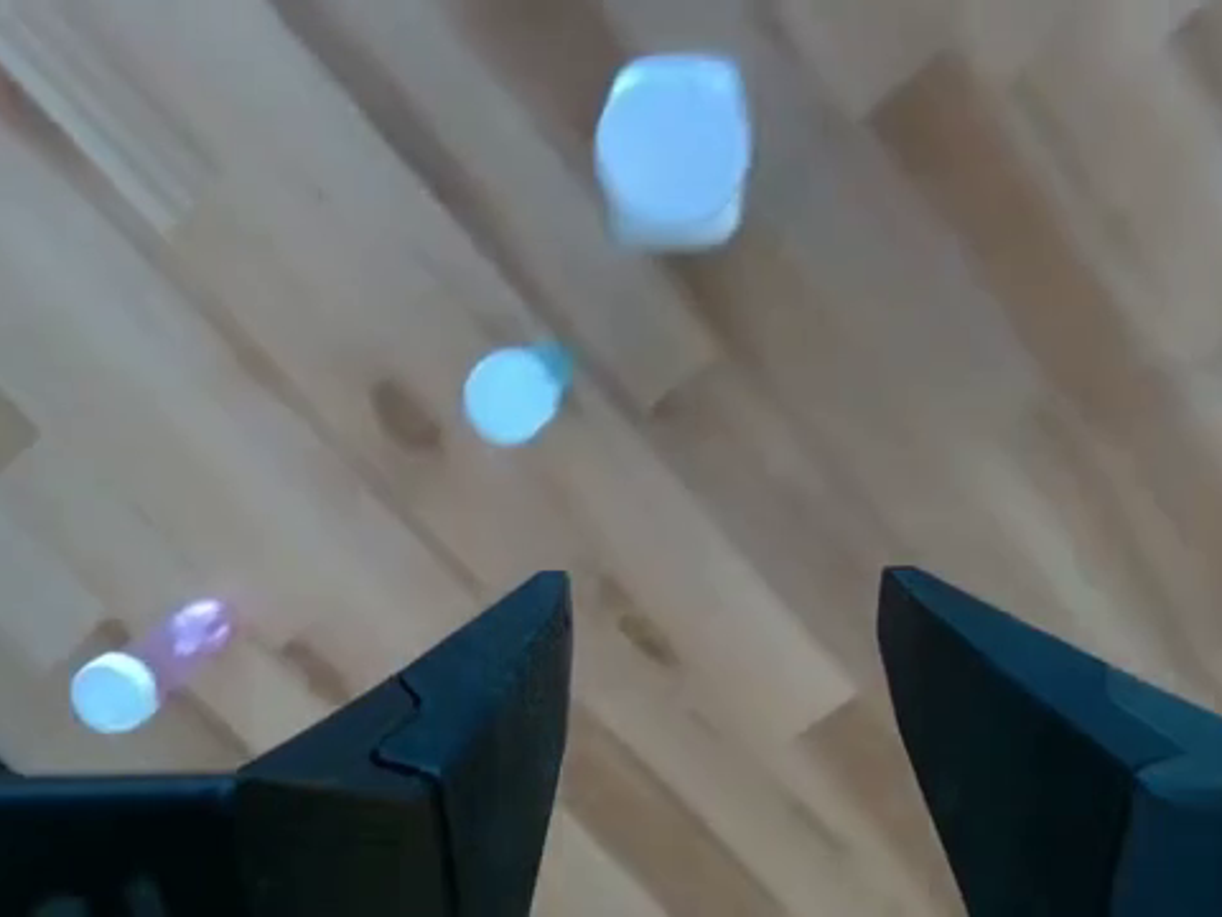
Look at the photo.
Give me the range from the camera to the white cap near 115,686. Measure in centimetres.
27.9 cm.

